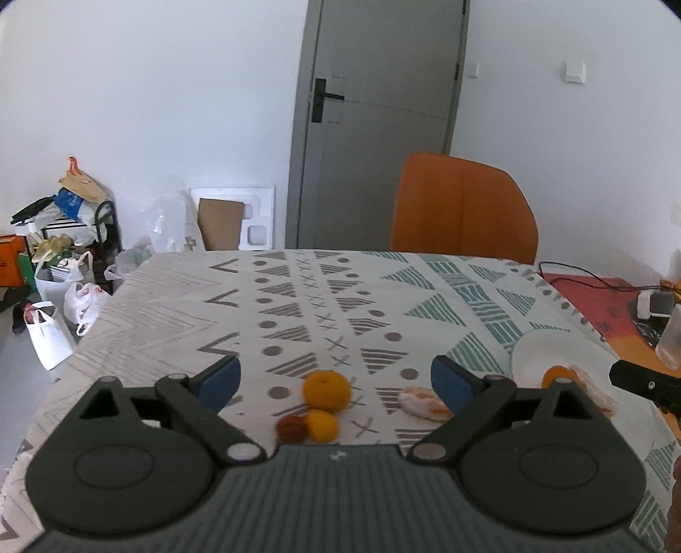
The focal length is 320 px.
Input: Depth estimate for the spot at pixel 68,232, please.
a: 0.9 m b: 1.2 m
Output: b
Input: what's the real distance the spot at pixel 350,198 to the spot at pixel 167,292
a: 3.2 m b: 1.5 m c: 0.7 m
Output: b
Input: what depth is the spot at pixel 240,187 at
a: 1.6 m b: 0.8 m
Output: a
